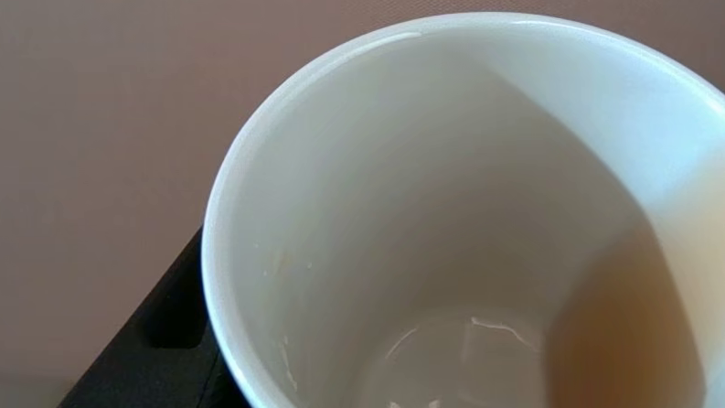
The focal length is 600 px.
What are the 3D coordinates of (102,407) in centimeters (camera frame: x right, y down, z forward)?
(-3.3, 2.6, 7.9)

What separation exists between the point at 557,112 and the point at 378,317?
0.069 m

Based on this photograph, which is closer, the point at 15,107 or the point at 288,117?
the point at 288,117

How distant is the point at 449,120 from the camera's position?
0.394 feet

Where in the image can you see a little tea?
(630, 362)

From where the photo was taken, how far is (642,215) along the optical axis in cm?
11.6

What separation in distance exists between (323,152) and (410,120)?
0.064ft

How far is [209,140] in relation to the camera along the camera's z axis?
34.9cm

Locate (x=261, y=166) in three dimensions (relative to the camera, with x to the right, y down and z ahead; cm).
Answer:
(-1.6, -0.6, 9.7)

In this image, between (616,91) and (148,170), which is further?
(148,170)

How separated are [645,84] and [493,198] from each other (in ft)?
0.147

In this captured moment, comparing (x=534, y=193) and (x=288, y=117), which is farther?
(x=534, y=193)

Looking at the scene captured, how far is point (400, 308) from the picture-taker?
0.507 feet

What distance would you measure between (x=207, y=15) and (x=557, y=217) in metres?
0.235

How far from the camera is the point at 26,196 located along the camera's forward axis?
1.242 ft

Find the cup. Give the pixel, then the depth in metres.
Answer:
(517, 170), 0.129 metres

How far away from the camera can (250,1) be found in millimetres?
303

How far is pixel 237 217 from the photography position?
3.56 inches

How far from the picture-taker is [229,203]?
8.9cm
